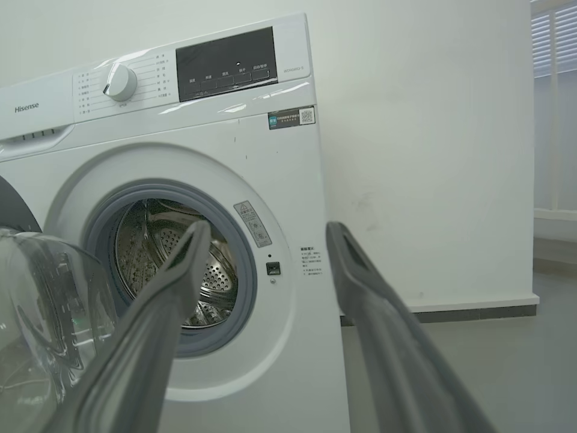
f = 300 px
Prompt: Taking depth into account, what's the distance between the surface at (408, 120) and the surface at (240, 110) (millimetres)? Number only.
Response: 699

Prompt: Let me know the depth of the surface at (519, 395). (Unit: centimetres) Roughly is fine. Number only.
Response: 76

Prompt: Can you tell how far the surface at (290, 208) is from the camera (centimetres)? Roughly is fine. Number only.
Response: 45

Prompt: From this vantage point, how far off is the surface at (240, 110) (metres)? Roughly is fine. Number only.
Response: 0.43

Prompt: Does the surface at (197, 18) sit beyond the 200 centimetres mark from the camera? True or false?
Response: false

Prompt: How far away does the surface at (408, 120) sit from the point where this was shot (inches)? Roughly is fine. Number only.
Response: 38

